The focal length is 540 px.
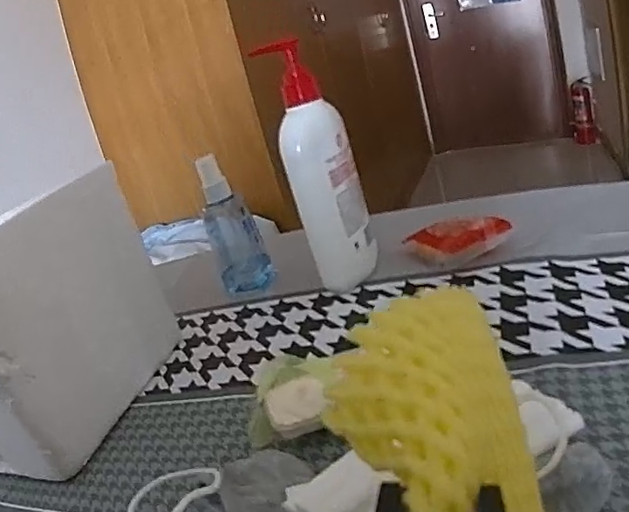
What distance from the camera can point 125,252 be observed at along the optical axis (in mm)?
386

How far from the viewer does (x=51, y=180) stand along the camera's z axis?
1451 mm

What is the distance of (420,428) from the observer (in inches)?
4.21

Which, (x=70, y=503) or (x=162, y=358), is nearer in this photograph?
(x=70, y=503)

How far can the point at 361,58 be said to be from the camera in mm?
2446

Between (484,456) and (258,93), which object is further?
(258,93)

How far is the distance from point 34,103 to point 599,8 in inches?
104.53

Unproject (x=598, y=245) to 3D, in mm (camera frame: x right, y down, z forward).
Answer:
(208, -14, 358)

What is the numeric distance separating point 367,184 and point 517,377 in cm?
207.4

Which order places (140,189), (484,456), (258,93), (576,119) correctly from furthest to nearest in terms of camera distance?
(576,119)
(140,189)
(258,93)
(484,456)

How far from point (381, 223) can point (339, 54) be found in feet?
6.023

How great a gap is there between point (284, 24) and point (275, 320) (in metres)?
1.519

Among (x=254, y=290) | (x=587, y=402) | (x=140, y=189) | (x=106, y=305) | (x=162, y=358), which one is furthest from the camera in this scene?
(x=140, y=189)

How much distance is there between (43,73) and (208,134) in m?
0.587

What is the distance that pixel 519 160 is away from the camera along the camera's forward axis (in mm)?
3168

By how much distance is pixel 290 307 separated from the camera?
0.420 metres

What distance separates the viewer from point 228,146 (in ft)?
5.007

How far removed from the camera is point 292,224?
5.221ft

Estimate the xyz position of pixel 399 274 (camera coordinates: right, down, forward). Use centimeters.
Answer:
(6.6, 1.4, 40.9)

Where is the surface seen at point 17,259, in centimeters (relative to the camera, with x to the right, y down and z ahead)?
(-18.5, -0.7, 29.6)

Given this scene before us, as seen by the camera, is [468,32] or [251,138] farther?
[468,32]

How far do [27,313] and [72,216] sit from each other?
0.075 meters

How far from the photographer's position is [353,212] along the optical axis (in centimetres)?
40.4
